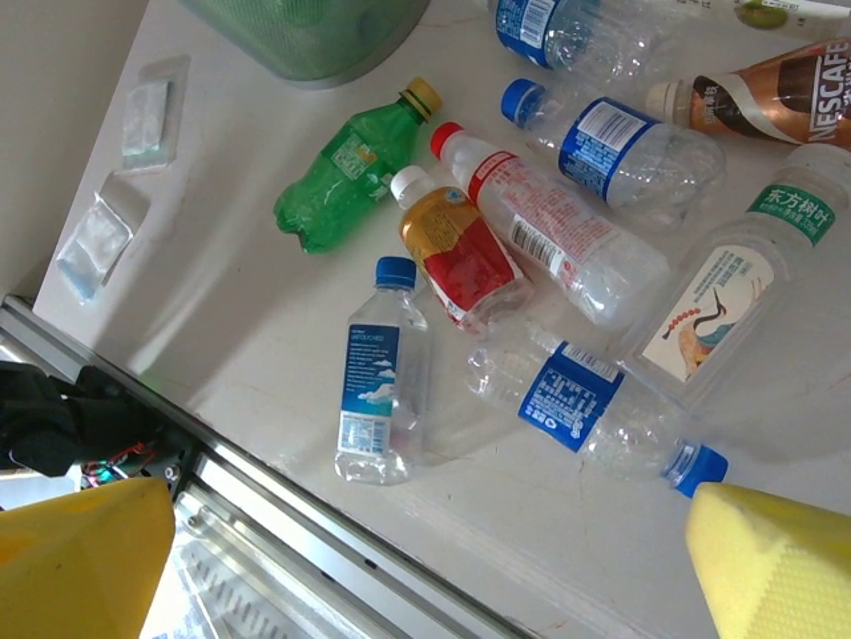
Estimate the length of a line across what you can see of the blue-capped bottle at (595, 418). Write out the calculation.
Actual size ~ 5.2 cm
Opposite edges: (576, 452), (621, 373)
Size in the image = sqrt((621 - 576)**2 + (452 - 373)**2) = 91 px
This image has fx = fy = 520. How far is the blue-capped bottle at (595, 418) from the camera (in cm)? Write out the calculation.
Distance from the camera = focal length * actual size / size in the image = 520 * 5.2 / 91 = 29.7 cm
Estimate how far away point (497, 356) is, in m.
0.32
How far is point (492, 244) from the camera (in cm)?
34.5
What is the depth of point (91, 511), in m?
0.08
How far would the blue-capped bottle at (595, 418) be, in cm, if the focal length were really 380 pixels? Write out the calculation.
Distance from the camera = focal length * actual size / size in the image = 380 * 5.2 / 91 = 21.7 cm
